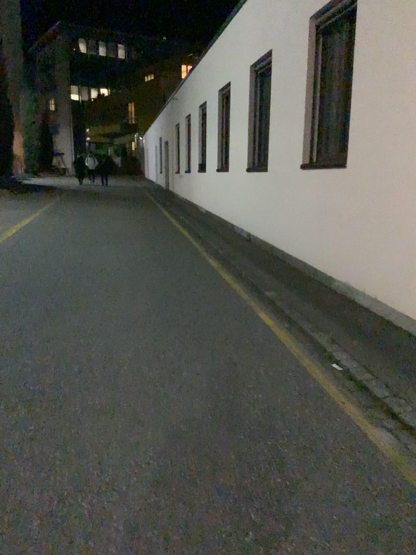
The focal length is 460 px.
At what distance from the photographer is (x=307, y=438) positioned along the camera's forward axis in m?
2.44

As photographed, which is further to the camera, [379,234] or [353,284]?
[353,284]

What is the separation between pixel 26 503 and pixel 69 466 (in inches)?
10.3

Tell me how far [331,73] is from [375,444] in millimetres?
3977

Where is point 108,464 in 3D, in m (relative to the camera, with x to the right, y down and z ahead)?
(-0.46, 0.90, 2.17)

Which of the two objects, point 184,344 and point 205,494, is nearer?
point 205,494

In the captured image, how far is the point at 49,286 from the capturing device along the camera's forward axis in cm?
499

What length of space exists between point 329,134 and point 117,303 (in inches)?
113

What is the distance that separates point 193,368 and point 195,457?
998 millimetres

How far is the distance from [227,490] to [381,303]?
2691 millimetres

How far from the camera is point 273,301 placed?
4758mm

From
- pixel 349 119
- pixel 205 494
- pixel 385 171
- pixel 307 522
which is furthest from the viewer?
pixel 349 119

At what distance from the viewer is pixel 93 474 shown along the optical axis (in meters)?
2.09

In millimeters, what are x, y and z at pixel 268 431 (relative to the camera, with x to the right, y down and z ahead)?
(331, 861, 2490)

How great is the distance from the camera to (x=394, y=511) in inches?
76.7

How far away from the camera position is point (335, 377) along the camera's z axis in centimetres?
317

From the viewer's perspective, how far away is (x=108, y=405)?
2.68m

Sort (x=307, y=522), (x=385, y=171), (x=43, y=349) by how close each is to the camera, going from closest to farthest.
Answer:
(x=307, y=522)
(x=43, y=349)
(x=385, y=171)

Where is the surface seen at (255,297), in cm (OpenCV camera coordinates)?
(51, 27, 490)

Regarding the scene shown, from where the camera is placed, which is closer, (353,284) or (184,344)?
(184,344)

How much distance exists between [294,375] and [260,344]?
1.82 feet

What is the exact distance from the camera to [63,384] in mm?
2904

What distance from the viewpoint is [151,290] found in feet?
16.4
